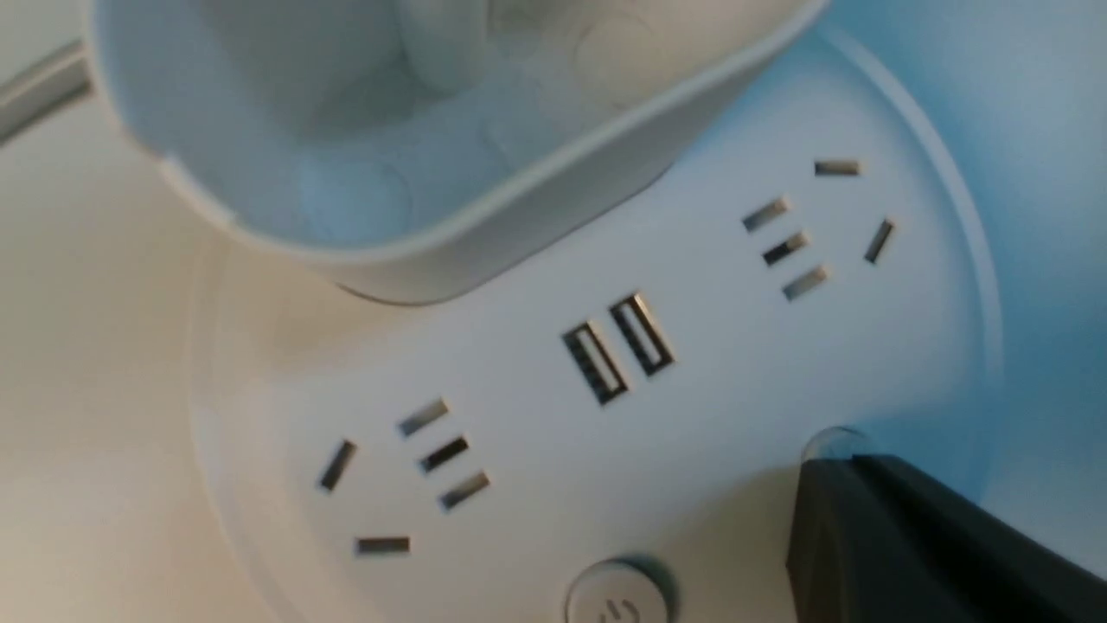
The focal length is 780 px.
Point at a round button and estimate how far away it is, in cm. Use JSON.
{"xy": [826, 442], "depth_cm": 12.4}
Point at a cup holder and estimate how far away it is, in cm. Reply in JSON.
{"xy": [537, 183], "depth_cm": 7.7}
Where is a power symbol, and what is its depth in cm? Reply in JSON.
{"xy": [619, 596], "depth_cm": 12.0}
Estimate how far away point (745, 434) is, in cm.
12.4
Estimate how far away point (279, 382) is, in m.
0.118
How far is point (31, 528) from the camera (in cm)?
14.4
